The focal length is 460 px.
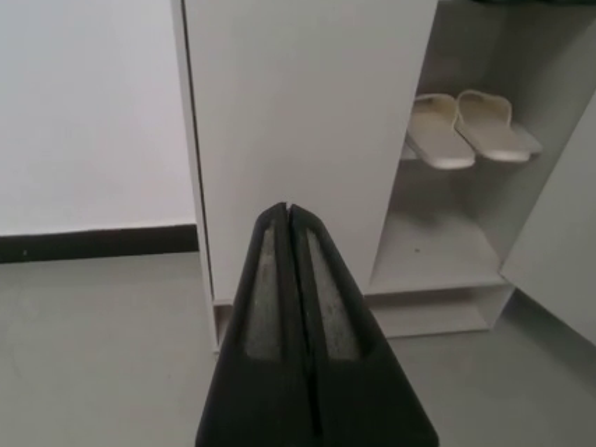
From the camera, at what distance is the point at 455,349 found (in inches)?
38.22

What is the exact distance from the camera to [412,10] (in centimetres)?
53.1

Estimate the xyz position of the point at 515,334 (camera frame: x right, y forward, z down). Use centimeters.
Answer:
(45.9, 101.5, 23.7)

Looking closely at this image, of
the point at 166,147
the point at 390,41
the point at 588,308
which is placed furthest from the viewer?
the point at 166,147

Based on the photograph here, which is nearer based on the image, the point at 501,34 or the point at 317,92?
the point at 317,92

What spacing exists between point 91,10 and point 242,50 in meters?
0.39

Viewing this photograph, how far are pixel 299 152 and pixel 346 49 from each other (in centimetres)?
14.3

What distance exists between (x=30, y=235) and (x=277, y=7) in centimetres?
80.4

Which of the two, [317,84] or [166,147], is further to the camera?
[166,147]

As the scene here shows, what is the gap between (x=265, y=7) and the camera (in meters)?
0.49

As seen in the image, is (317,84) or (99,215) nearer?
(317,84)

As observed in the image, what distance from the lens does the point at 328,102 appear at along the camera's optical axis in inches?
22.85

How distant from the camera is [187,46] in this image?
494 mm

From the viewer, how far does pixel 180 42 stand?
1.584 ft

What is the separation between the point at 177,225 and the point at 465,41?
2.289 feet

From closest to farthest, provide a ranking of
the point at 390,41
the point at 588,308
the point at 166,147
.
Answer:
1. the point at 390,41
2. the point at 588,308
3. the point at 166,147

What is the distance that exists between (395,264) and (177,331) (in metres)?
0.46

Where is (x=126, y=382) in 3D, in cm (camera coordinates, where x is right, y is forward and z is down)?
(-33.1, 83.9, 30.5)

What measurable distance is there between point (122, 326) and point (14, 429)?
10.43 inches

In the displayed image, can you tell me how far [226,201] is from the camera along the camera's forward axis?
0.64 m

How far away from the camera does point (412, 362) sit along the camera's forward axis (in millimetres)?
939

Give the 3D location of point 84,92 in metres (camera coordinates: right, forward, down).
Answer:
(-0.396, 0.815, -0.242)

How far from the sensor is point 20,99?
79.9 centimetres
